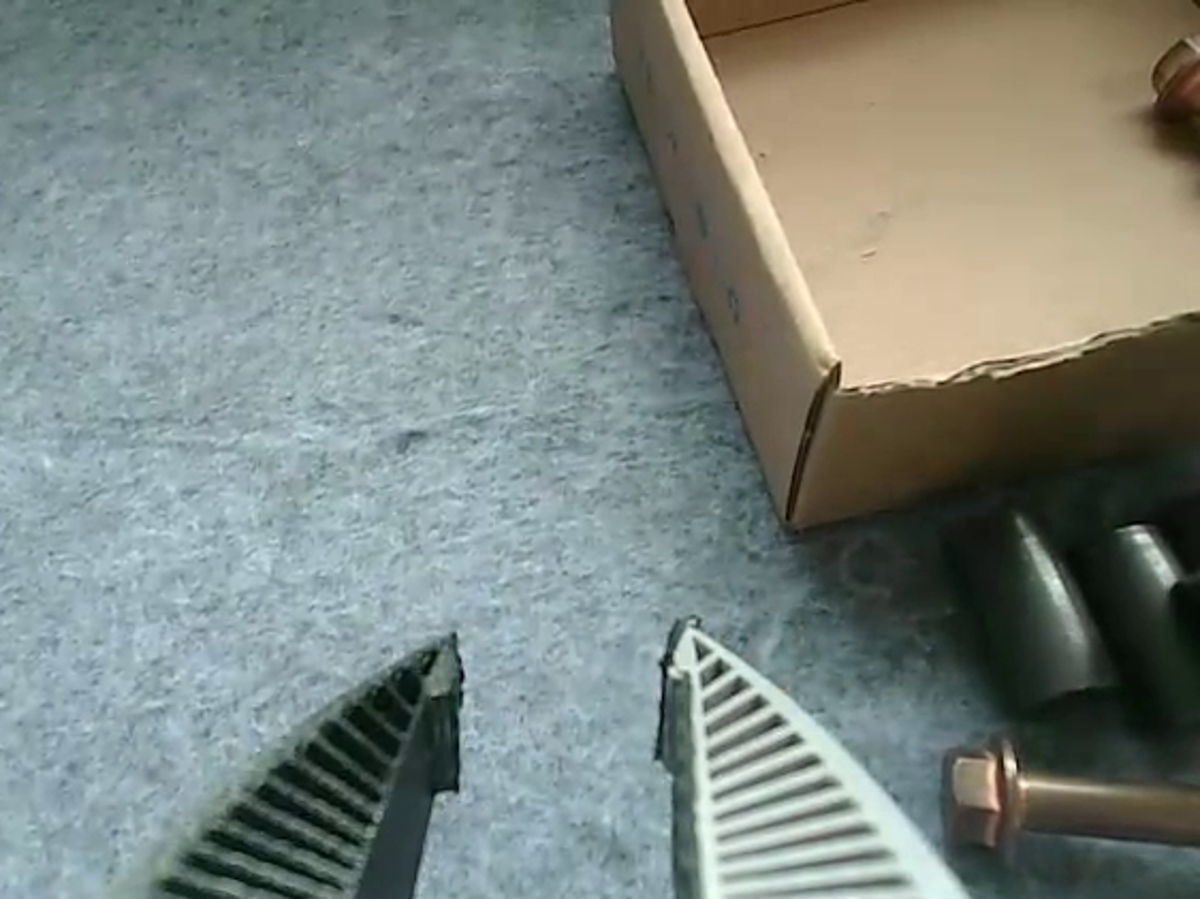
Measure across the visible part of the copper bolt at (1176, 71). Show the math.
Physical size ≈ 1.7 cm
Edges: (1176, 43), (1176, 118)
Size in pixels = 118 - 43 = 75 px
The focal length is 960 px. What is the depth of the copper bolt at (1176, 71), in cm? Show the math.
Distance from the camera = focal length × physical size / size in pixels = 960 × 1.7 / 75 = 21.8 cm
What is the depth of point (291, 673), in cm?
19.6
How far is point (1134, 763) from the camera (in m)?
0.17
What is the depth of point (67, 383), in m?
0.24
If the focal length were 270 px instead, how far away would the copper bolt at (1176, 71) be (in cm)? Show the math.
Distance from the camera = focal length × physical size / size in pixels = 270 × 1.7 / 75 = 6.1 cm
